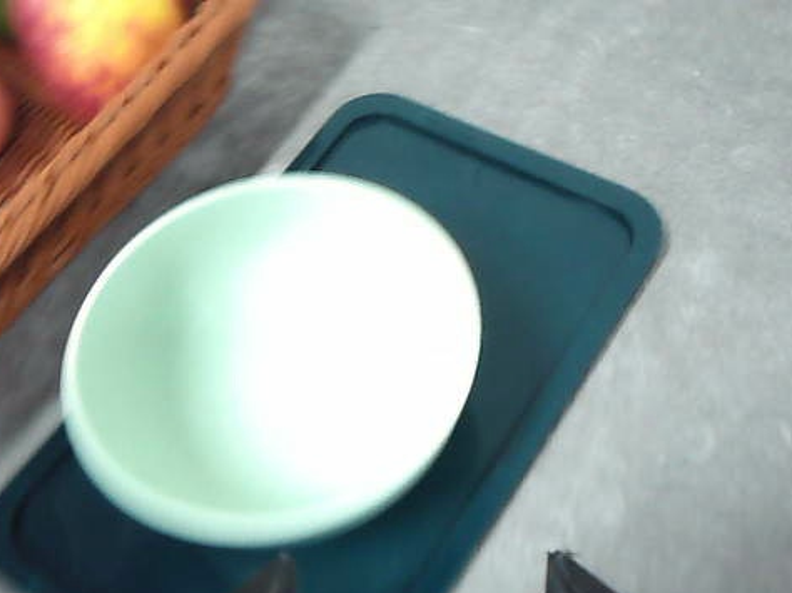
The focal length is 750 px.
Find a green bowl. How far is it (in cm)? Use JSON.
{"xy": [271, 354], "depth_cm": 29.2}
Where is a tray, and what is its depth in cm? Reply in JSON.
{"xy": [560, 243], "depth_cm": 31.9}
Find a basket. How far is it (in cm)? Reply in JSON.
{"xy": [19, 217], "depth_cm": 27.1}
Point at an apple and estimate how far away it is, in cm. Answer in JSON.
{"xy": [86, 45], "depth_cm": 30.2}
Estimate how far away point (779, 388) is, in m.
0.29
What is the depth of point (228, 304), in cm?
28.4
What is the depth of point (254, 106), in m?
0.37
